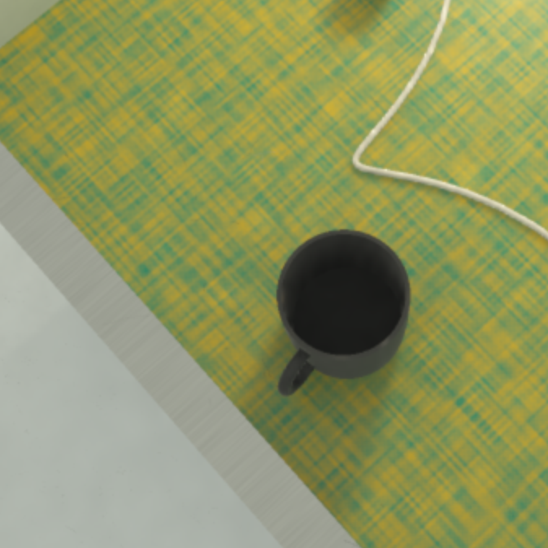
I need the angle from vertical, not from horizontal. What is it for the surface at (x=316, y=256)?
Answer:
1°
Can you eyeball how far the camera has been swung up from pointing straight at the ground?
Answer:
15°
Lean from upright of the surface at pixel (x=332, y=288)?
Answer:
90°
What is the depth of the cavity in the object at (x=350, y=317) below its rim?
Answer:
9.0cm
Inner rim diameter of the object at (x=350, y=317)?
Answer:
9.1cm
